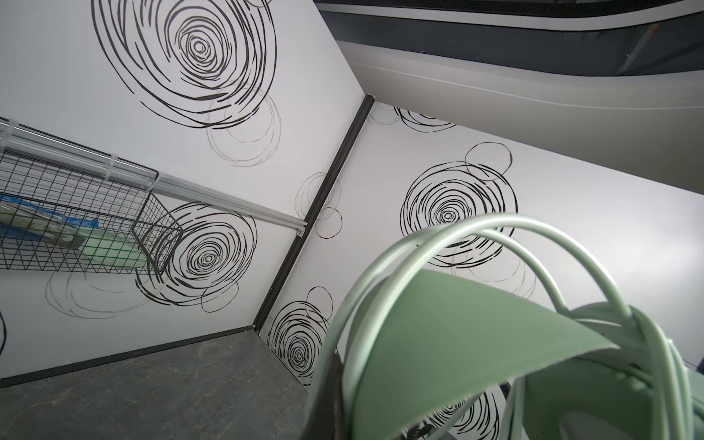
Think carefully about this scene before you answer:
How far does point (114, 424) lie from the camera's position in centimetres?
46.5

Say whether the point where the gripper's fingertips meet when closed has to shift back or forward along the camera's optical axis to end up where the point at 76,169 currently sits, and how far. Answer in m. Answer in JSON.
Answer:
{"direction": "forward", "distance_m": 0.310}

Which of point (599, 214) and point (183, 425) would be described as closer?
point (183, 425)

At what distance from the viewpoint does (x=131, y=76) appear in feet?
1.41

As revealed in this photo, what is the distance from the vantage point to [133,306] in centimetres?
59.9

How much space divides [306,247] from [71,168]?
658 millimetres

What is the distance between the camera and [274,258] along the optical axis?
918 millimetres

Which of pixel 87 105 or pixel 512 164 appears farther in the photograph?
pixel 512 164

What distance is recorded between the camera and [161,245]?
593 mm

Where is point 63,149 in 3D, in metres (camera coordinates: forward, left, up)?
(0.381, 0.444, 0.109)

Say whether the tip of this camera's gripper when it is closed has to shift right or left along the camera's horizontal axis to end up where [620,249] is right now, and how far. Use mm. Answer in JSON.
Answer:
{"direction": "right", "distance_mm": 630}

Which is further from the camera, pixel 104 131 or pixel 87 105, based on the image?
pixel 104 131

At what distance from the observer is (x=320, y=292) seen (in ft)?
2.96

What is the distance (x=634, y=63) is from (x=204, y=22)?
2438 mm

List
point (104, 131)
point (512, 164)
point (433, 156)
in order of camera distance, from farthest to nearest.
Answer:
point (433, 156) > point (512, 164) > point (104, 131)

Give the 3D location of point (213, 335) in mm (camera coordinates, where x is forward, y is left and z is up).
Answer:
(807, 448, -343)

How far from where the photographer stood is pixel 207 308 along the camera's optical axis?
777 mm

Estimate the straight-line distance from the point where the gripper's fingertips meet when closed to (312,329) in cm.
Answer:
86.3

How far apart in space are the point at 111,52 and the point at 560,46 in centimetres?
252.2

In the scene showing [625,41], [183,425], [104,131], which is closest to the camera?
[104,131]

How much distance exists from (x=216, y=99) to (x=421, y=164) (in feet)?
1.99

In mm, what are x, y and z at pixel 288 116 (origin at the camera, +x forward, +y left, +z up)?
(707, 177, 289)

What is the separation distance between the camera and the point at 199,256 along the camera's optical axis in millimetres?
685

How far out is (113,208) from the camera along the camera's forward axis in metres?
0.47

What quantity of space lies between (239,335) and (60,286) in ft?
1.60

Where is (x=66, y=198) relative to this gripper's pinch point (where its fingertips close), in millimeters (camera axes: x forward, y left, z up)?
(317, 474, 91)

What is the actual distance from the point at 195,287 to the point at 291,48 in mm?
669
